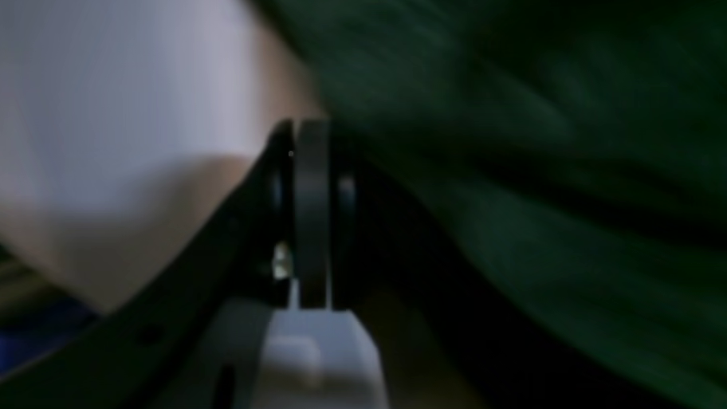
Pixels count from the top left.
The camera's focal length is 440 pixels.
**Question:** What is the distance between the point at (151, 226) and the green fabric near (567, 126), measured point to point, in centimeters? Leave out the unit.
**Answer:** 14.6

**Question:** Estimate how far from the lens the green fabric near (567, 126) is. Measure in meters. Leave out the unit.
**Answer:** 0.130

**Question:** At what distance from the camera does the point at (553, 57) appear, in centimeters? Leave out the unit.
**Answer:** 12.6

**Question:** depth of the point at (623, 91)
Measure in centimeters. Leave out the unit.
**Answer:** 12.4

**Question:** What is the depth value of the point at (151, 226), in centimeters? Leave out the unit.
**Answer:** 16.1

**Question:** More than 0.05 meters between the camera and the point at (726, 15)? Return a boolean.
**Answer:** True

